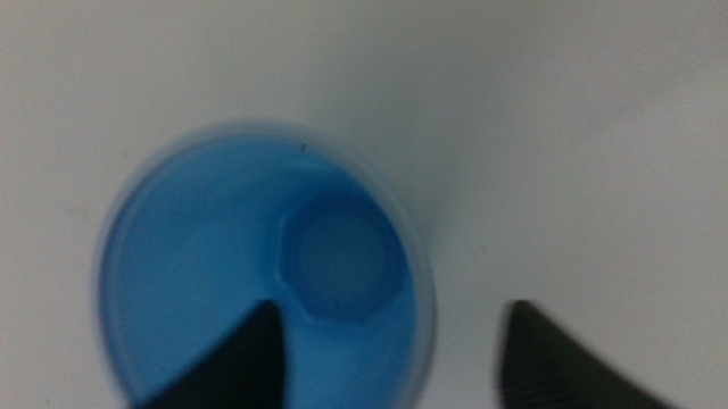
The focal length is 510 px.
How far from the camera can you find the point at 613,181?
0.159 meters

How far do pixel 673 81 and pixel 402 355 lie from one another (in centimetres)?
12.0

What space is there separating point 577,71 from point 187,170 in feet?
0.437

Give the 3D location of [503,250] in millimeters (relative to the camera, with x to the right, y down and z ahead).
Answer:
(47, 14, 164)

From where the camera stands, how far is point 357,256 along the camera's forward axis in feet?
0.561

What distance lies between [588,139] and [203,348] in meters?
0.142

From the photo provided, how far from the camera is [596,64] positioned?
160 mm

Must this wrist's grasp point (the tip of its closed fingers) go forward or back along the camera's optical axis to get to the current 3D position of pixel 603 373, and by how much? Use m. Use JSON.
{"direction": "back", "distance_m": 0.035}

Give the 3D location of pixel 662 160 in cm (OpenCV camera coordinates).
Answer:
(9.3, -1.4, 15.6)

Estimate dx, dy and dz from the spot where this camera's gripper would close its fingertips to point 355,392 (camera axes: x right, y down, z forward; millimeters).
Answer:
(-8, 29, 51)

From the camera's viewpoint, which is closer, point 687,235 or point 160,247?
point 687,235

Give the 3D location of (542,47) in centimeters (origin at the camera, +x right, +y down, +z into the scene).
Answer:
(5.9, -5.1, 16.3)

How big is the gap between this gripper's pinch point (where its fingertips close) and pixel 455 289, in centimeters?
5.5

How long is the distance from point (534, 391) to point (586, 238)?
0.258 feet

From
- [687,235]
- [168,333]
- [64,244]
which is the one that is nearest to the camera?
[687,235]

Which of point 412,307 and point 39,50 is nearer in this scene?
point 412,307

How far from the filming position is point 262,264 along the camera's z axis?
0.177 m

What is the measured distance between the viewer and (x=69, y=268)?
196mm

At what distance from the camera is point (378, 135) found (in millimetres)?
172

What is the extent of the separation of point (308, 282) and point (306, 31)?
0.086 m

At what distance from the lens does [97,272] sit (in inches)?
7.64

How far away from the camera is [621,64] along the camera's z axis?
0.522ft

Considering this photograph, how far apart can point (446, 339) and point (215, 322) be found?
0.077 meters

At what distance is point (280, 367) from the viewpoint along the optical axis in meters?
0.111

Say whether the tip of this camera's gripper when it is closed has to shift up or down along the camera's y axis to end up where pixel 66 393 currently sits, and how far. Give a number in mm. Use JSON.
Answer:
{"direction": "down", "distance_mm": 39}

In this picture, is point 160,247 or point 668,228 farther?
point 160,247

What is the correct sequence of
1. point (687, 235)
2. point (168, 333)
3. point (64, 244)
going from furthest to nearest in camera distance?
point (64, 244)
point (168, 333)
point (687, 235)
